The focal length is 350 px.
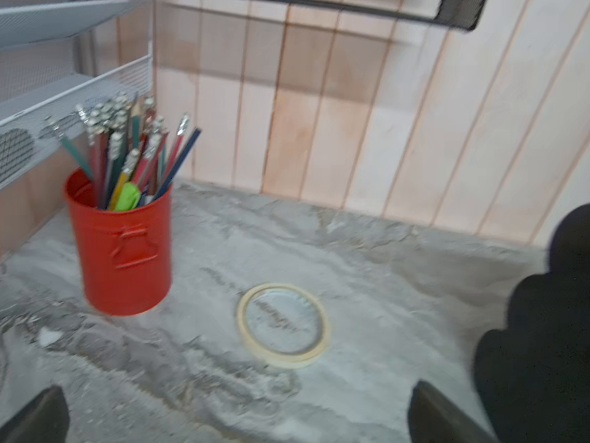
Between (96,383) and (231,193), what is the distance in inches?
12.24

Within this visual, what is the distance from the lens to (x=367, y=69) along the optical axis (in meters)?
0.483

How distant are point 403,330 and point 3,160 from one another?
0.389 metres

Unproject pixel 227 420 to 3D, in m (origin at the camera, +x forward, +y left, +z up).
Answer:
(0.272, 0.055, -0.143)

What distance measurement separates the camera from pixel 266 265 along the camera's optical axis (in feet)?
1.372

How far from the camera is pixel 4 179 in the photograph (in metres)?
0.232

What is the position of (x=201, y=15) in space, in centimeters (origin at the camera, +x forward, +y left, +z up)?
(43.5, 12.6, 25.6)

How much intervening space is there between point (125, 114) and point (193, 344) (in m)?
0.198

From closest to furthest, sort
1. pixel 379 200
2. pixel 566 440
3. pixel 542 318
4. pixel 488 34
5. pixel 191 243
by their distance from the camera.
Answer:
pixel 566 440 → pixel 542 318 → pixel 191 243 → pixel 488 34 → pixel 379 200

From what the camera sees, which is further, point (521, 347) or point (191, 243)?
point (191, 243)

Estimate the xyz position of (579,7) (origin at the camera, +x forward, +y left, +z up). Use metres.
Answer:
(0.457, -0.324, 0.236)

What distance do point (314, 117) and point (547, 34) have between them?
0.943 feet

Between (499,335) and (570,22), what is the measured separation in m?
0.370

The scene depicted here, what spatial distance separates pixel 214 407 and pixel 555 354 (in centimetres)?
24.5

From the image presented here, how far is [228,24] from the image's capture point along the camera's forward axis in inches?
17.45

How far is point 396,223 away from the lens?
1.788 ft

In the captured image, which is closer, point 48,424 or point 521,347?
point 48,424

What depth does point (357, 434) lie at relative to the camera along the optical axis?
29.1 centimetres

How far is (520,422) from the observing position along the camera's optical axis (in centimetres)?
30.1

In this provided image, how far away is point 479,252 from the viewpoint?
52.5 cm

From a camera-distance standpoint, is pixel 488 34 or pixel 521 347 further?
pixel 488 34

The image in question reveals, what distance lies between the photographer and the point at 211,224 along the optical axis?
18.04 inches

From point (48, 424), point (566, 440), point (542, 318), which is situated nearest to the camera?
point (48, 424)
